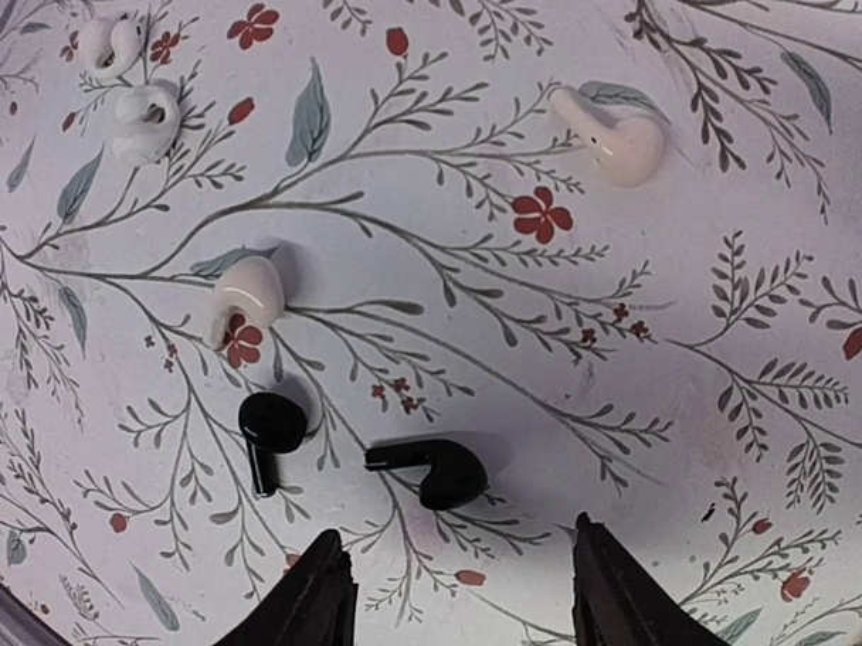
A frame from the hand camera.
> If a robot mixed up left and right and fetched what it thought was the right one of the black earbud at 455,482 and the cream earbud at 111,43 in this image, which would it bring, the cream earbud at 111,43 or the black earbud at 455,482?
A: the cream earbud
B: the black earbud
A
> Would shifting the white earbud at 250,291 to the right, in the camera's view, reduce its clearance from the black earbud at 455,482?
A: no
B: yes
B
> Suppose a half-photo thumbnail must include the cream earbud at 111,43. Which half, right or left, should it show?
A: left
B: right
A
